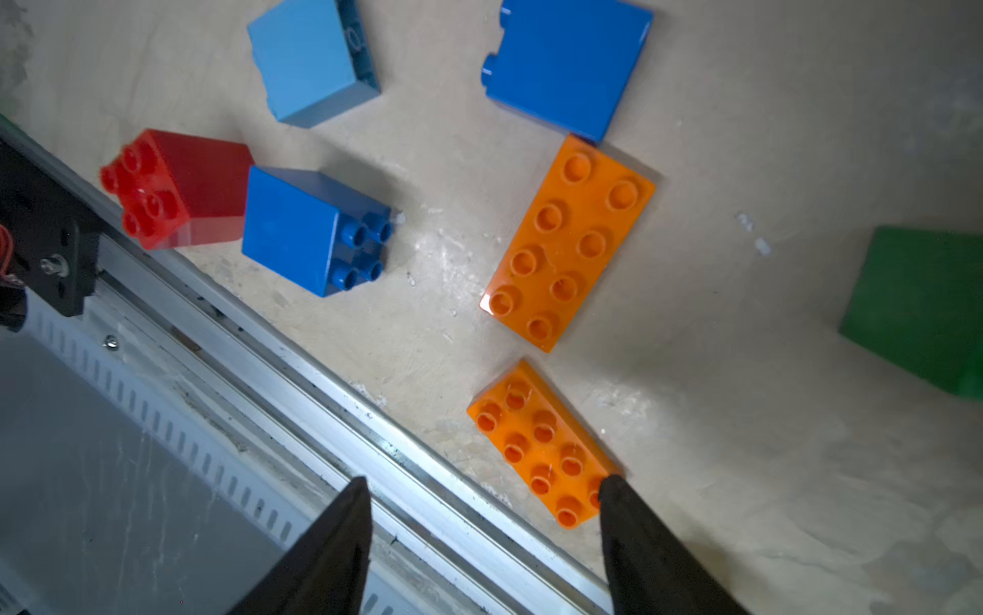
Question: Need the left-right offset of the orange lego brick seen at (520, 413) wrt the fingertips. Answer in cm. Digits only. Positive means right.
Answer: +1.3

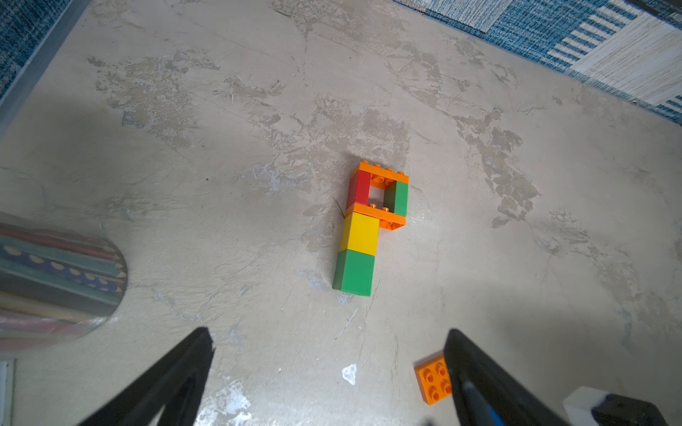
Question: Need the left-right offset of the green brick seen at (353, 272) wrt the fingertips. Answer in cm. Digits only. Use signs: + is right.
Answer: +2.4

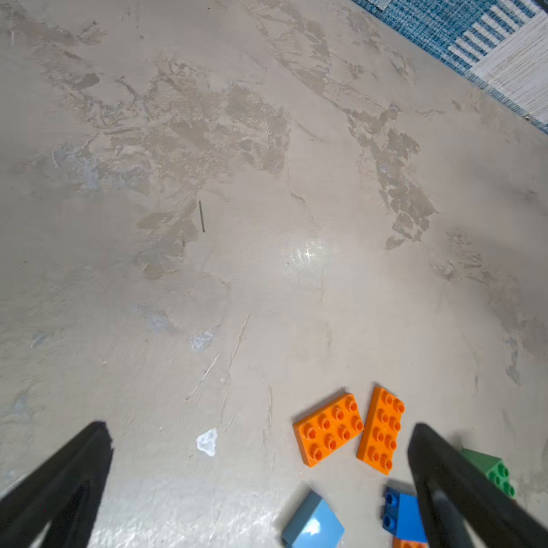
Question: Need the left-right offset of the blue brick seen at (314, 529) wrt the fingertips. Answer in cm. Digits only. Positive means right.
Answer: +3.9

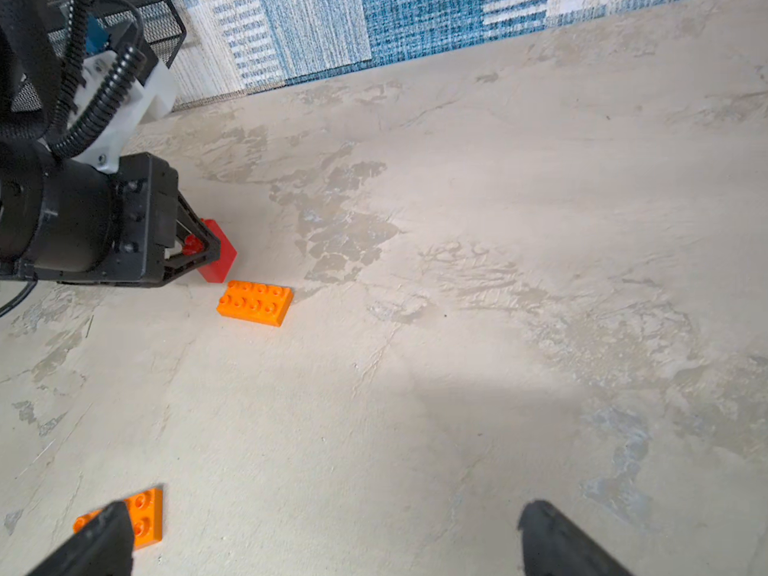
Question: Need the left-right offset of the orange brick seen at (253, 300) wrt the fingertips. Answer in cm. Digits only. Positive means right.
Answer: -6.7

